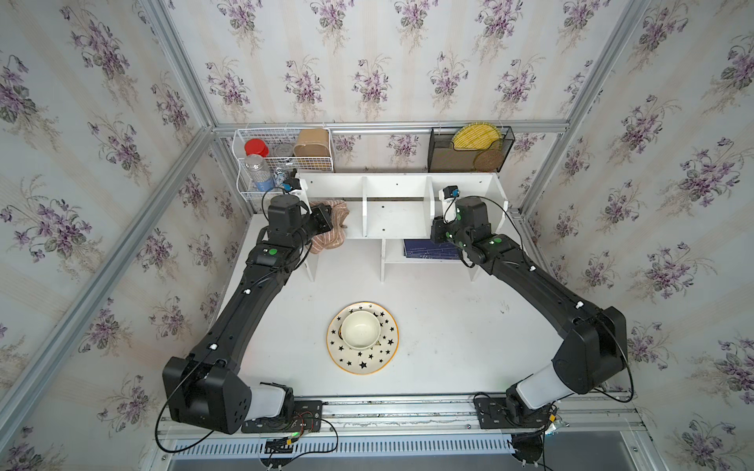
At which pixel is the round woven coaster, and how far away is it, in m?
(490, 160), 0.989 m
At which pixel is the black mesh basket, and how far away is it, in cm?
(441, 156), 98.4 cm
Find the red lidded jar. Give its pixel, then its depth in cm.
(256, 146), 93.4 cm
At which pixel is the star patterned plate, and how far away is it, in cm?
(376, 358), 82.8 cm
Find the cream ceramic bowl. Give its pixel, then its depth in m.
(360, 329), 0.872 m
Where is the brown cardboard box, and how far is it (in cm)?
(312, 142), 88.5 cm
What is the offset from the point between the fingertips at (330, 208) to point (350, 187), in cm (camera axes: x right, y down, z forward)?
4.7, -7.2, 9.6
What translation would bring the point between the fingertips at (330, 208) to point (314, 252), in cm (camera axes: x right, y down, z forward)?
-4.5, 12.0, 1.6
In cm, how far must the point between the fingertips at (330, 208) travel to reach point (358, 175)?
13.4
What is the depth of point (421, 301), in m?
0.967
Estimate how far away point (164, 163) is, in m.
0.782
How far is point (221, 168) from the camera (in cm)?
104.8
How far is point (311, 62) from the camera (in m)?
0.841
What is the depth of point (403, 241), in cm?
93.8
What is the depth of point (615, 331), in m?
0.438
